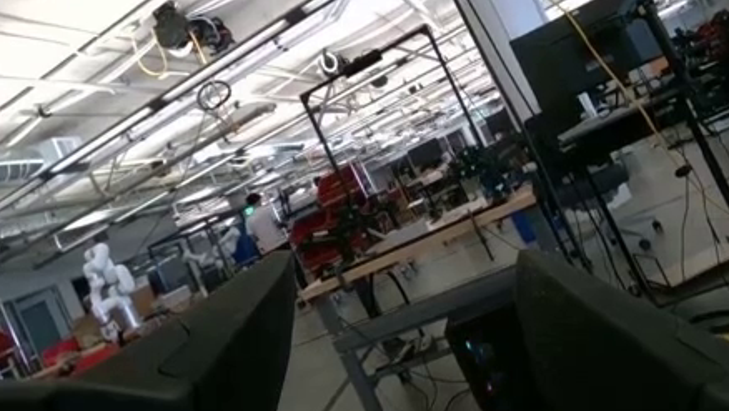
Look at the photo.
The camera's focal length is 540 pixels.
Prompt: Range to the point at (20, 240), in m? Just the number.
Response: 4.91

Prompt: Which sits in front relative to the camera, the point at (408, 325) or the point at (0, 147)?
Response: point at (408, 325)

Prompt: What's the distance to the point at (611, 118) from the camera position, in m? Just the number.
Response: 2.35

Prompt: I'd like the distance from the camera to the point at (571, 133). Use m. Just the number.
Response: 2.48

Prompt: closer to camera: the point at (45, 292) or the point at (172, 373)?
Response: point at (172, 373)

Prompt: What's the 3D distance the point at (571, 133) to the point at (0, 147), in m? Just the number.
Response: 4.58

